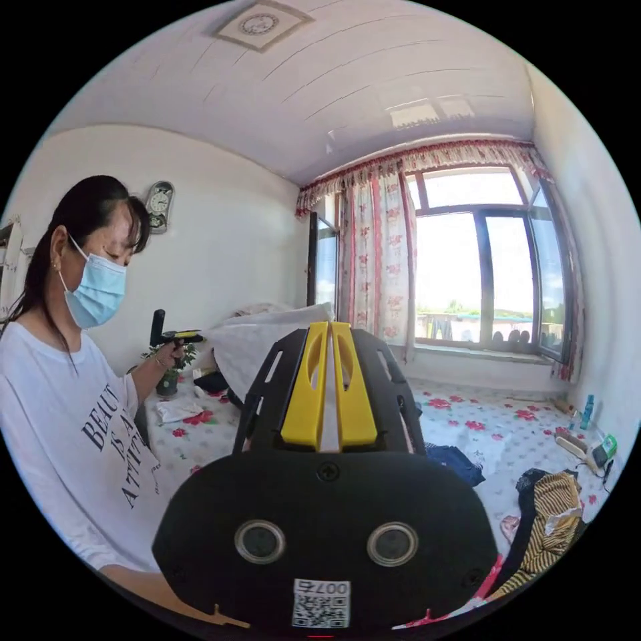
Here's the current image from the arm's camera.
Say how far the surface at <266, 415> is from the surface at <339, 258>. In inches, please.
Just about 86.2 in.
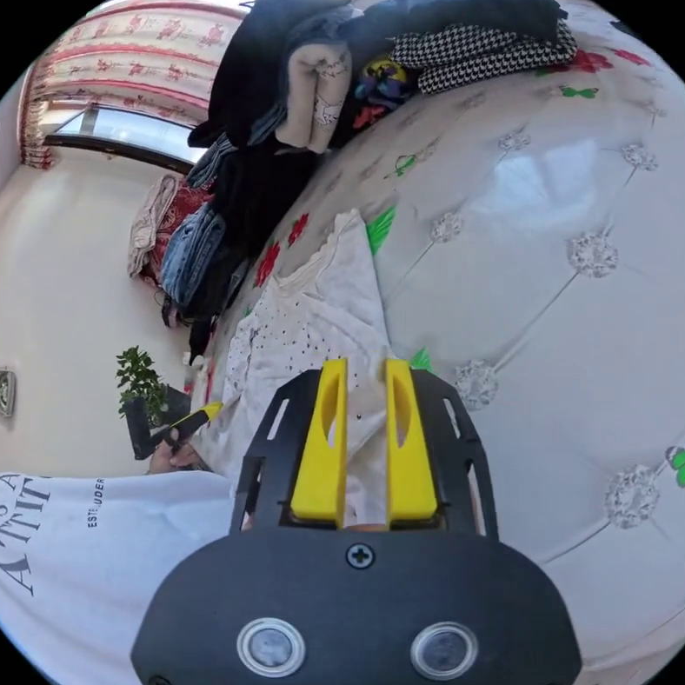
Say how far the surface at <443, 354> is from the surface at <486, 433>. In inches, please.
Just about 2.6 in.
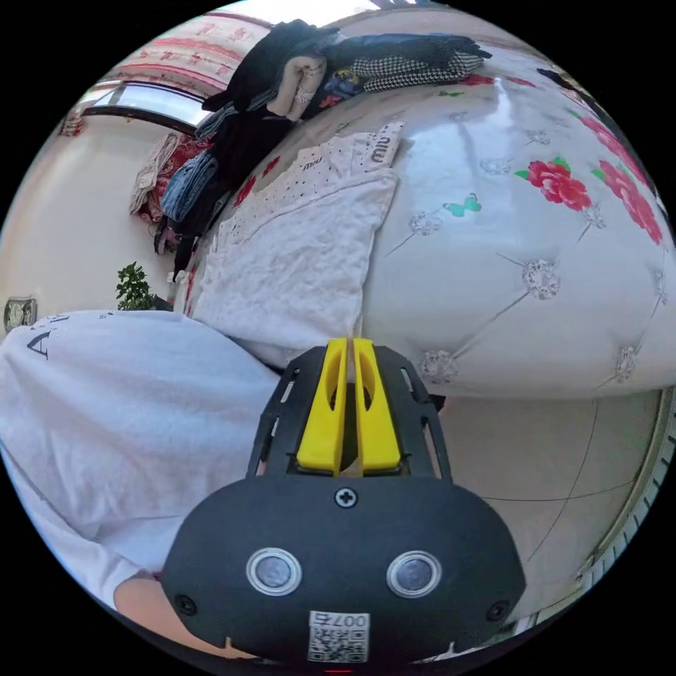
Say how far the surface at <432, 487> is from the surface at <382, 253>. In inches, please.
Just about 8.5 in.
